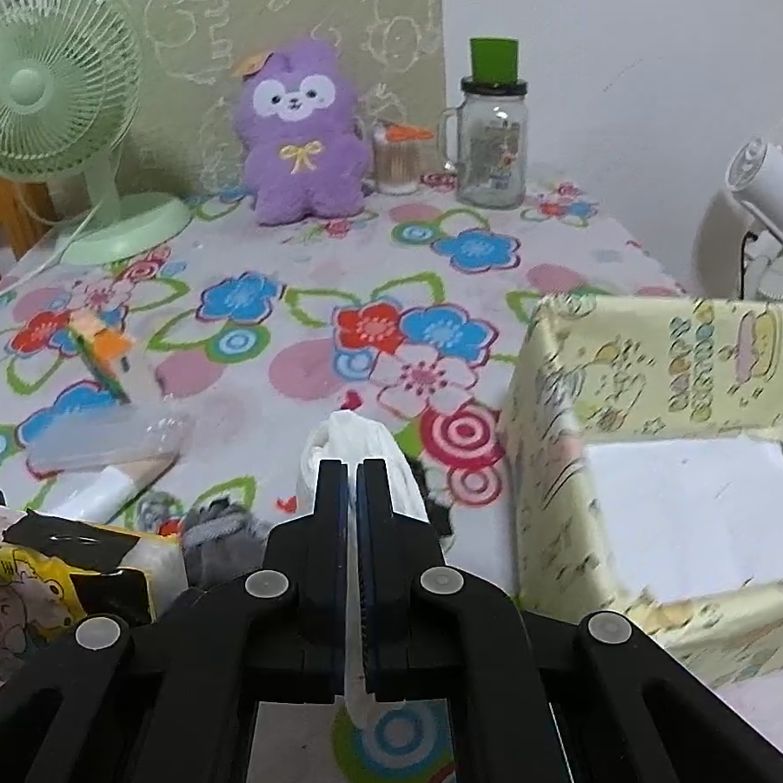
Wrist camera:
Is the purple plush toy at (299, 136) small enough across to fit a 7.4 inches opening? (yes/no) yes
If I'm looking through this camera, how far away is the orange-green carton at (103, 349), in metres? 0.307 metres
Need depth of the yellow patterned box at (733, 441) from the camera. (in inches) 9.9 inches
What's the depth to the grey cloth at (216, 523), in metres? 0.218 metres
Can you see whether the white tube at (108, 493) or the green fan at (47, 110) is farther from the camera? the green fan
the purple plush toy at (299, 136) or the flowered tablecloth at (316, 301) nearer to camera the flowered tablecloth
